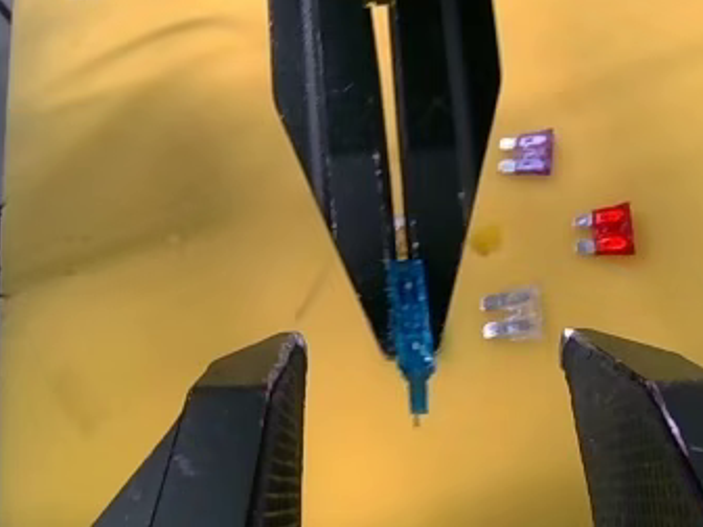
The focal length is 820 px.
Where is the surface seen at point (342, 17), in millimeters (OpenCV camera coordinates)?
(-1, -36, 123)

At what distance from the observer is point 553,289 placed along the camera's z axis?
26.0 cm

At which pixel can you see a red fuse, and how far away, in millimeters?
[607, 222], 264 millimeters

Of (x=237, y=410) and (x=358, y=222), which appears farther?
(x=358, y=222)

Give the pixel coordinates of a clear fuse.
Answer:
(509, 312)

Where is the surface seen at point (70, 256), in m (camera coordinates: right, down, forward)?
(-0.108, -0.003, 0.316)

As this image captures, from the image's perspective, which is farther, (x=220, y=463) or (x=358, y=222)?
(x=358, y=222)

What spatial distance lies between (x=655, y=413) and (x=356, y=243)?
5.3 centimetres

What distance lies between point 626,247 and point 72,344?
0.635 feet

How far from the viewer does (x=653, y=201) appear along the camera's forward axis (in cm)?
26.9

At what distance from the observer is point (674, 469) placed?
69 millimetres

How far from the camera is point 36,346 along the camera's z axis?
29.6 centimetres

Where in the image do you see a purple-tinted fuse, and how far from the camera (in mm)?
(526,155), 290 mm

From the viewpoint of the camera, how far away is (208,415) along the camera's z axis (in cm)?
7.5

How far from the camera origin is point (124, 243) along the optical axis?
313mm

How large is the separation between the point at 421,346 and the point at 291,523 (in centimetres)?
3.6

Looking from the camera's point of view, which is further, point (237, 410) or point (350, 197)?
point (350, 197)

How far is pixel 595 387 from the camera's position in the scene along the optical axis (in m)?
0.10

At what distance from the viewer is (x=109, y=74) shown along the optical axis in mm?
369

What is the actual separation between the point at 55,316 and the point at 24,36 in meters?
0.17
